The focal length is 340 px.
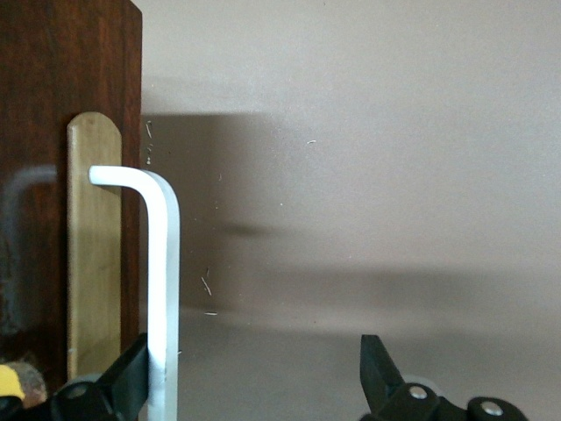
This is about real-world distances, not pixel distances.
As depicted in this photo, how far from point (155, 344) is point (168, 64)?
234mm

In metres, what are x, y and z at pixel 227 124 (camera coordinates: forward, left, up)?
(0.277, 0.045, 0.073)

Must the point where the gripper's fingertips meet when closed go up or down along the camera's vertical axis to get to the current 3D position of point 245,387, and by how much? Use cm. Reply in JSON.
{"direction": "down", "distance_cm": 8.6}

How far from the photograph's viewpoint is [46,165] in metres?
0.130

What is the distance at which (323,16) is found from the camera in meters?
0.262

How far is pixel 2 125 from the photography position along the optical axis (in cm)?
11.6

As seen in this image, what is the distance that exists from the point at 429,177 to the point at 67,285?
0.781ft

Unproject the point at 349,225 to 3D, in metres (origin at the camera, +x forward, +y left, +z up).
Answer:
(0.268, -0.052, -0.009)

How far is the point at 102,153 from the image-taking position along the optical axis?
0.149 metres

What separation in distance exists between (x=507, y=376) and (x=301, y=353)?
0.521 ft

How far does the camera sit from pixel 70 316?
0.138 meters

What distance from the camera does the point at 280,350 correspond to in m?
0.282

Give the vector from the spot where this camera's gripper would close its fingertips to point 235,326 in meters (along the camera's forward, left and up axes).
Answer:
(0.122, 0.030, -0.033)

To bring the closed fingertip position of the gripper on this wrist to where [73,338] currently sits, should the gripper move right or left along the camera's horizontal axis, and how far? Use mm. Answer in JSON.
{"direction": "left", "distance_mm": 76}

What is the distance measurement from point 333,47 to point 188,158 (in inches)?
5.71

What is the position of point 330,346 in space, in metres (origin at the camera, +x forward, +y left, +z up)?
(0.276, -0.039, -0.108)

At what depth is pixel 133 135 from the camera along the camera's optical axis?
0.564 feet

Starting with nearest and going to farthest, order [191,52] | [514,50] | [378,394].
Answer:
[378,394] → [514,50] → [191,52]

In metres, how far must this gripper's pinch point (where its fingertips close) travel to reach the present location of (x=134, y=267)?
0.077

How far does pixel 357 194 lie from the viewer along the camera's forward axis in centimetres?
26.5

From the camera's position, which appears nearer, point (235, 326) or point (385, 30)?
point (385, 30)

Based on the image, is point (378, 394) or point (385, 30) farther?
point (385, 30)

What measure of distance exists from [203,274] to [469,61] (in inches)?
10.38

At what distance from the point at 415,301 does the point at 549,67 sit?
0.635ft

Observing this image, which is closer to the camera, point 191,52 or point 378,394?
point 378,394

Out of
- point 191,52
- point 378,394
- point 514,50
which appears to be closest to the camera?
point 378,394

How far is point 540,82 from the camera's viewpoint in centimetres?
24.1
